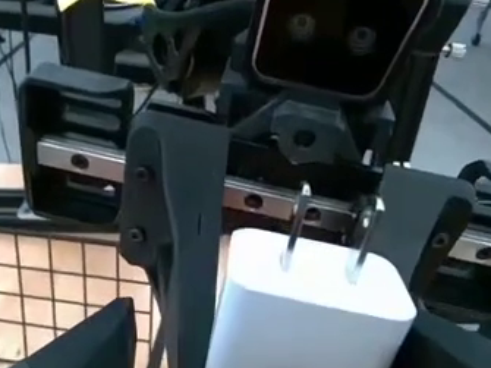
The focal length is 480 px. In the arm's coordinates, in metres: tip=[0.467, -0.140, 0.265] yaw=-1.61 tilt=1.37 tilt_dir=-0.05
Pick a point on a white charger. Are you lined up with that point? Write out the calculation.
White charger: pixel (304, 345)
Spot straight below the gripper: (245, 311)
Offset right in the picture ~ 0.008 m
Offset up in the picture ~ -0.021 m
Picture right, in the arm's axes = (cos(yaw), sin(yaw)) = (cos(-1.61), sin(-1.61)) = (-0.039, -0.999)
Picture up, in the arm's axes = (-sin(yaw), cos(yaw)) = (0.999, -0.039)
Move = offset right * picture right + offset up * picture up = 0.008 * (-0.039, -0.999) + (-0.021) * (0.999, -0.039) = (-0.021, -0.007) m
Goal = tip + move = (0.467, -0.140) + (-0.021, -0.007) = (0.446, -0.147) m
Distance to move = sqrt((-0.021)**2 + (-0.007)**2) = 0.022 m
Lined up (within 0.02 m)? 0.022 >= 0.02, so no
